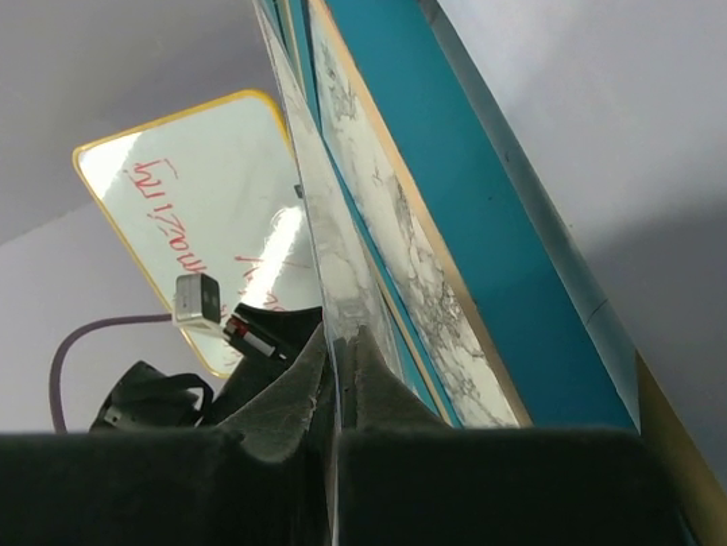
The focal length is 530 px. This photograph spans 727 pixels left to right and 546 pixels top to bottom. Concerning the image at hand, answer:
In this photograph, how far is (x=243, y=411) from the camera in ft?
0.283

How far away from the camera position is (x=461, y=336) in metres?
0.269

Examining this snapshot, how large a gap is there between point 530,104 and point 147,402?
1.317 ft

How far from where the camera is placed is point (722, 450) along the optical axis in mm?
89

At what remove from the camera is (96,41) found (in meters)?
0.476

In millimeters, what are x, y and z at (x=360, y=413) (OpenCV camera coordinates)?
(0, 22, 83)

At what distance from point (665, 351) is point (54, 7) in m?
0.499

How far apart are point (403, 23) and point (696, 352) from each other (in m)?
0.093

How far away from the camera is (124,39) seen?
0.492 m

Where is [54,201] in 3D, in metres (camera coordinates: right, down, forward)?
(-0.422, -0.098, 0.724)

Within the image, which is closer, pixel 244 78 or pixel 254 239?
pixel 254 239

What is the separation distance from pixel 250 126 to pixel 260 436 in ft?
1.506

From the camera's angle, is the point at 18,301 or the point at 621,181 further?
the point at 18,301

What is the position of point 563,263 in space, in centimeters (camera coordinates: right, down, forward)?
(4.4, -0.2, 11.4)

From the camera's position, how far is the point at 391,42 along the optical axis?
122 millimetres

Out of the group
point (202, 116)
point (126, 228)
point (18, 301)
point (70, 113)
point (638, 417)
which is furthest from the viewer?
point (18, 301)

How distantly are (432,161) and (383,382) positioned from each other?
5.1 cm

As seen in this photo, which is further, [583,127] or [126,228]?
[126,228]

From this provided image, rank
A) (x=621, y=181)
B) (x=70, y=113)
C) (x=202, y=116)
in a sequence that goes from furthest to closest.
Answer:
(x=70, y=113) > (x=202, y=116) > (x=621, y=181)

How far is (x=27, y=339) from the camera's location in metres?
0.759

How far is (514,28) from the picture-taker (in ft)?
0.304

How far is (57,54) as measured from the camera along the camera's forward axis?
469 millimetres

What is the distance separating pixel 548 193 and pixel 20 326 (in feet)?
2.776
